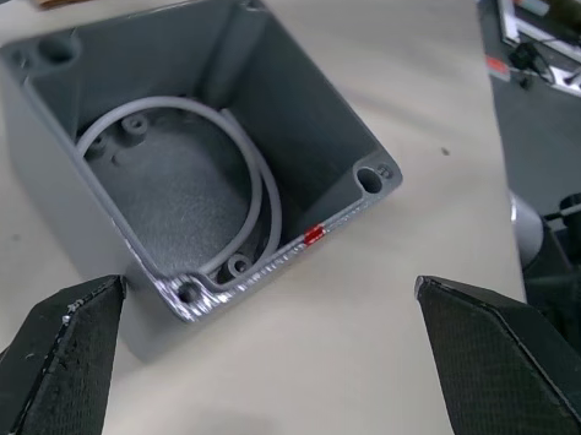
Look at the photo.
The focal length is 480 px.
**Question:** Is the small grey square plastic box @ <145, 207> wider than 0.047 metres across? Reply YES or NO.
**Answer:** YES

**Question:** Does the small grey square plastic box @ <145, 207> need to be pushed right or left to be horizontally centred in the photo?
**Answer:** right

